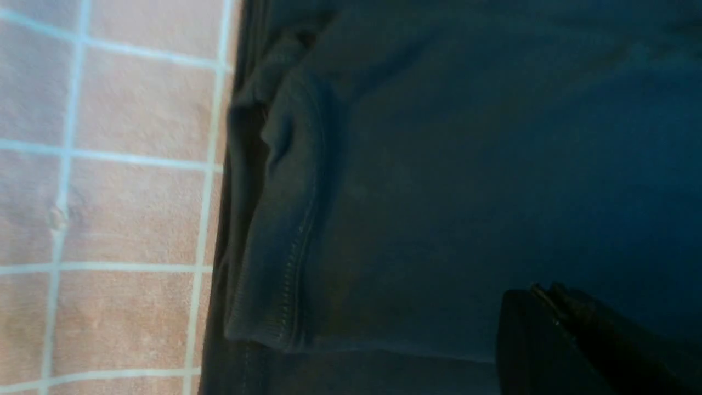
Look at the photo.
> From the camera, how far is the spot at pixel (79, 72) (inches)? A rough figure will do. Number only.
7
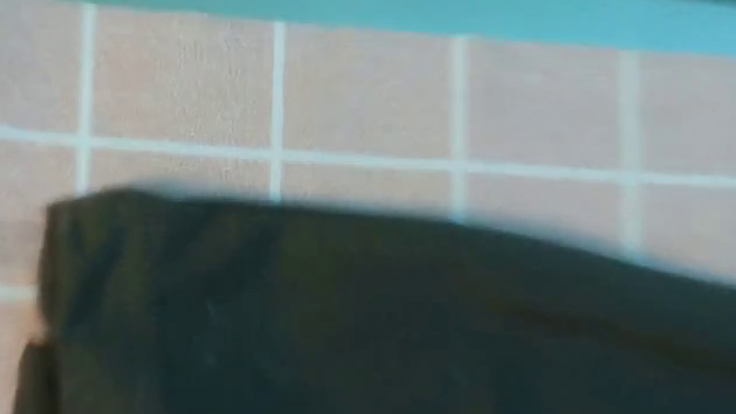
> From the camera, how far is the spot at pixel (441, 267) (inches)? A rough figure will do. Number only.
11
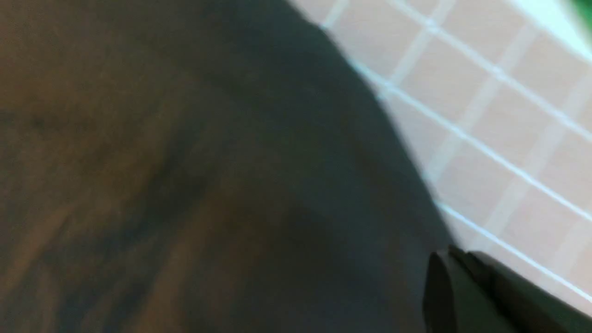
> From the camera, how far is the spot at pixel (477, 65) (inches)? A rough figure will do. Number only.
9
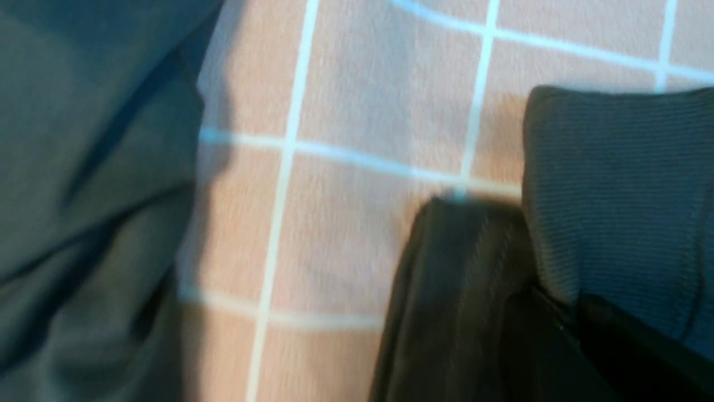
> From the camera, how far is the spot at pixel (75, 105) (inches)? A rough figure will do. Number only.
4
